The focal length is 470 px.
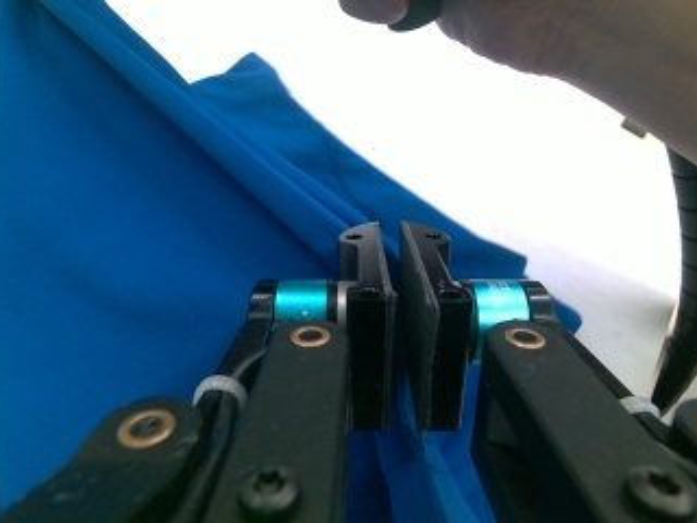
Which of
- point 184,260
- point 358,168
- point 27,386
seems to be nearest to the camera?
point 27,386

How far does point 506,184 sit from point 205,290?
0.598 ft

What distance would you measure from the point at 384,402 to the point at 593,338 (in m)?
0.160

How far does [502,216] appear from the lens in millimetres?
250

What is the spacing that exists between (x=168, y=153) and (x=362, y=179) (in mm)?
87

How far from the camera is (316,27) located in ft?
1.073

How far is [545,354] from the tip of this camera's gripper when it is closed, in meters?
0.047

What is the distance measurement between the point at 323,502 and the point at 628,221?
0.946 ft

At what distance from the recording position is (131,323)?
0.506 ft

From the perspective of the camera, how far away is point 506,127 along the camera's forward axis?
30.8 centimetres

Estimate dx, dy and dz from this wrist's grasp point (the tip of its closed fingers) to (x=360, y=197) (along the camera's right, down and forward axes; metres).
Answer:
(-0.004, -0.032, 0.106)

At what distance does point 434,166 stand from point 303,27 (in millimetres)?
146

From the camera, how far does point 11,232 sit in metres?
0.153

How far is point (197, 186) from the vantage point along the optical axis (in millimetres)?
174

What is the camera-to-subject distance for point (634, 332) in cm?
22.1

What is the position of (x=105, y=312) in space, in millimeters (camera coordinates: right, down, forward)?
(-79, 17, 153)

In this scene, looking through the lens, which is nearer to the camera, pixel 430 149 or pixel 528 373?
pixel 528 373

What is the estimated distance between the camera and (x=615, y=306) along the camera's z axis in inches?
9.03

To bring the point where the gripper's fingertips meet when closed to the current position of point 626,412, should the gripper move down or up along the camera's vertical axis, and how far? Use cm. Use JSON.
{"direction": "down", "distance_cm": 1.7}

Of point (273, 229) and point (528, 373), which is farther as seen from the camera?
point (273, 229)

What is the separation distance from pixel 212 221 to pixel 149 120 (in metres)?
0.045

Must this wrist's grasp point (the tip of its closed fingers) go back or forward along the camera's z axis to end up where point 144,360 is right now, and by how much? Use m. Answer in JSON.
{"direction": "forward", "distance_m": 0.039}

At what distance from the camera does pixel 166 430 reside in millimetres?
58

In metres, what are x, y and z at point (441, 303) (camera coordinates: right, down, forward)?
(0.016, 0.007, 0.083)

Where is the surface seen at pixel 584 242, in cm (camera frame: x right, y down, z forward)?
(12.7, -1.0, 25.4)

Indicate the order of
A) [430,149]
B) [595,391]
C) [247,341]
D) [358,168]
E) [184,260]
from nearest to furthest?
[595,391] < [247,341] < [184,260] < [358,168] < [430,149]

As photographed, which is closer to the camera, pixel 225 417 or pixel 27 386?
pixel 225 417
